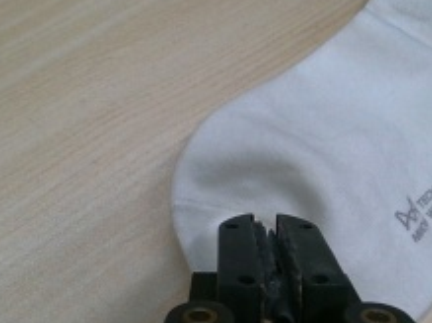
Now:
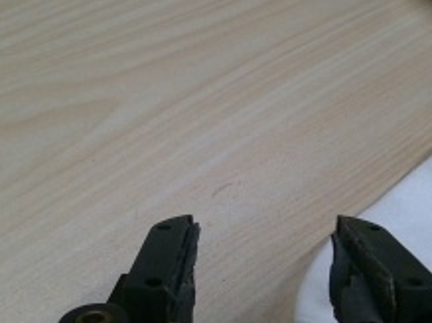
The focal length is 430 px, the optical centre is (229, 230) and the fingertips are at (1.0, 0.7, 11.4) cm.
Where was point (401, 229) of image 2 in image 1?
[301, 105]
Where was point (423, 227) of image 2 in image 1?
[326, 105]
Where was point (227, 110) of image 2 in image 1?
out of view
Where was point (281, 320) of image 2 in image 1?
[157, 205]
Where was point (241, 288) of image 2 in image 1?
[115, 169]
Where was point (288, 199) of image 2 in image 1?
[177, 75]
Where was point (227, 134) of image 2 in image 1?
[111, 4]
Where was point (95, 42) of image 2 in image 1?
out of view
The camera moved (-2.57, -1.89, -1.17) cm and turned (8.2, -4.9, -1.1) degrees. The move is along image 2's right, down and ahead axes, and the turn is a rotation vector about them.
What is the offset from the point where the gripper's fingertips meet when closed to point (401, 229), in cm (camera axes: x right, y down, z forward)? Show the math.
Same point in image 1: (301, 105)
Lens distortion: small
Without the rotation = (301, 105) rotated by (-8.2, 4.9, 1.1) degrees = (338, 170)
Parallax in x = 338 - 401 = -63 px
Pixels from centre = 338 - 229 = 109 px
Depth = (focal length × move right - pixels from centre × move ahead) / parallax = (430 × (-2.57) - 109 × (-1.17)) / (-63) = (-1105.1 - (-127.53)) / (-63) = -977.57 / (-63) = 15.5 cm
Right of the camera = (x - centre x) × depth / focal length = (401 - 229) × 15.5 / 430 = 6.2 cm
Down from the camera = (y - centre y) × depth / focal length = (229 - 230) × 15.5 / 430 = 0.0 cm
Offset = (right, down, depth) - fingertips = (6.2, 0.0, 15.5) - (1.0, 0.7, 11.4) = (5.2, -0.7, 4.1) cm
Would the fingertips close on that exact spot? no
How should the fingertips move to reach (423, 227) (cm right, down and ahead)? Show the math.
Same point in image 1: (326, 105)
Lens distortion: small
Without the rotation = (326, 105) rotated by (-8.2, 4.9, 1.1) degrees = (364, 170)
Parallax in x = 364 - 423 = -59 px
Pixels from centre = 364 - 229 = 135 px
Depth = (focal length × move right - pixels from centre × move ahead) / parallax = (430 × (-2.57) - 135 × (-1.17)) / (-59) = (-1105.1 - (-157.95)) / (-59) = -947.15 / (-59) = 16.1 cm
Right of the camera = (x - centre x) × depth / focal length = (423 - 229) × 16.1 / 430 = 7.3 cm
Down from the camera = (y - centre y) × depth / focal length = (227 - 230) × 16.1 / 430 = -0.1 cm
Offset = (right, down, depth) - fingertips = (7.3, -0.1, 16.1) - (1.0, 0.7, 11.4) = (6.3, -0.8, 4.7) cm
Would the fingertips close on that exact spot? no
